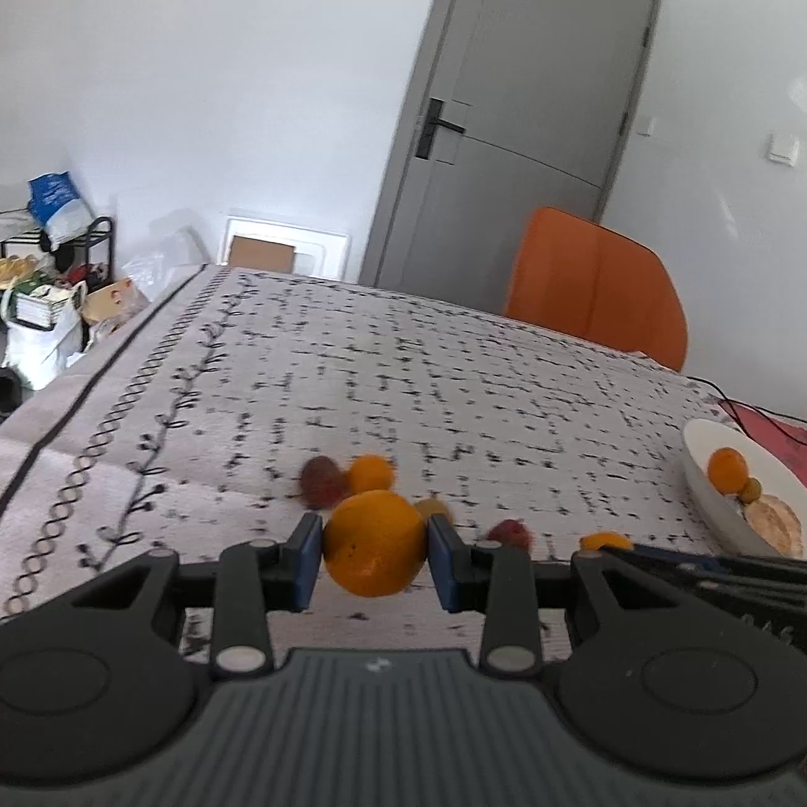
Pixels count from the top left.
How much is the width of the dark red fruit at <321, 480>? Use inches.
0.9
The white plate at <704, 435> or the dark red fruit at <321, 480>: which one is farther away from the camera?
white plate
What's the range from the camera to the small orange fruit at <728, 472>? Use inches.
12.4
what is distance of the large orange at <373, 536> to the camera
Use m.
0.135
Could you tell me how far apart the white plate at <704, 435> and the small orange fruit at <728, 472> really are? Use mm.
52
